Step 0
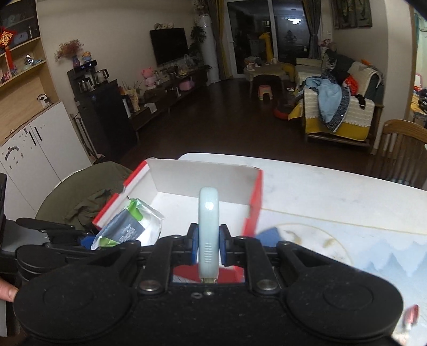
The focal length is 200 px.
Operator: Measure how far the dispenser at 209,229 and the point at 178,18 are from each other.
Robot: roughly 441.3cm
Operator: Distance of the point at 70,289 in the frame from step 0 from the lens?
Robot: roughly 4.4cm
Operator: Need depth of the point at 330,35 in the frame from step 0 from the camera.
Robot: roughly 280.6cm
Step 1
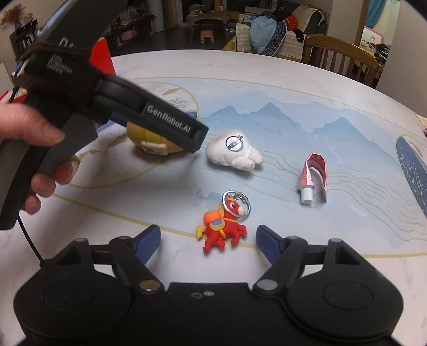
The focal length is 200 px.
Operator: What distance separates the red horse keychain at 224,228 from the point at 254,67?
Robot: roughly 37.0cm
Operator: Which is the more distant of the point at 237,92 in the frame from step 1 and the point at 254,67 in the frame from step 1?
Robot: the point at 254,67 in the frame from step 1
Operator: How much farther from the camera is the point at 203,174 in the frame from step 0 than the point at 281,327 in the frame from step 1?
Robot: 40.3cm
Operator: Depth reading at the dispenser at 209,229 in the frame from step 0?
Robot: roughly 13.6cm
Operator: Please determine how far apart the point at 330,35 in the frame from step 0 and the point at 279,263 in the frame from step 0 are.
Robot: roughly 492.8cm
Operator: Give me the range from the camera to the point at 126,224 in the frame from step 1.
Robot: roughly 18.0cm
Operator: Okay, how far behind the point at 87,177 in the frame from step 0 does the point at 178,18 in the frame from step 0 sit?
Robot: roughly 233.0cm
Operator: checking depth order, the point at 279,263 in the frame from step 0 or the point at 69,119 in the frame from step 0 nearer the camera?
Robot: the point at 279,263 in the frame from step 0
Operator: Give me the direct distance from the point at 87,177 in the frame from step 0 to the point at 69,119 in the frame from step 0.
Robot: roughly 139.5cm
